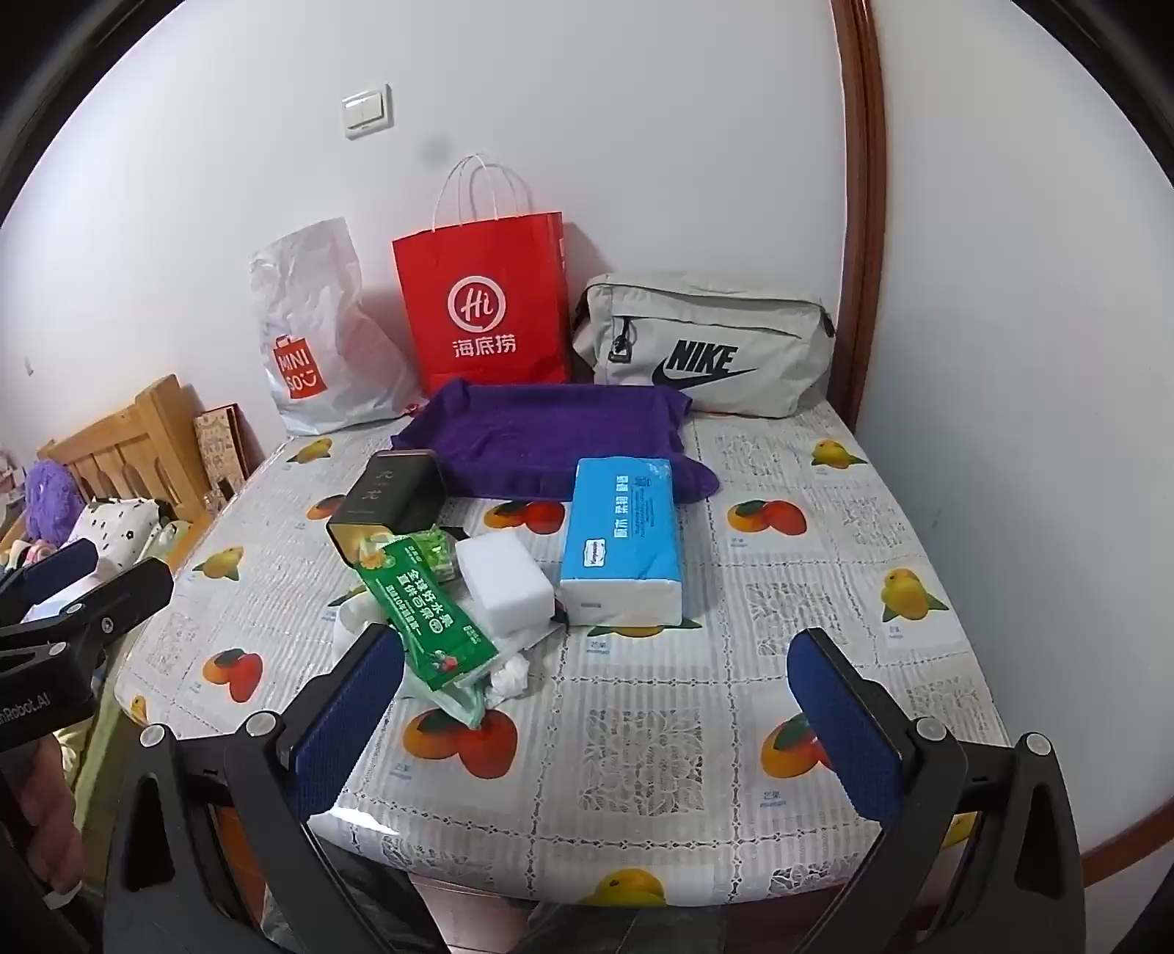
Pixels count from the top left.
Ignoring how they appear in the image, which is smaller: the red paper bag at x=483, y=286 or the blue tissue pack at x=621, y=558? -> the blue tissue pack
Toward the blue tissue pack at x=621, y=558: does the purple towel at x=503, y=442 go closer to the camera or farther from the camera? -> closer
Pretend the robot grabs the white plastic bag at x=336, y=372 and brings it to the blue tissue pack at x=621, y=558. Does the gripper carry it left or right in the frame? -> right
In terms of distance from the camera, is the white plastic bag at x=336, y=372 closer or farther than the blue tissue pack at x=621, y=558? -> farther
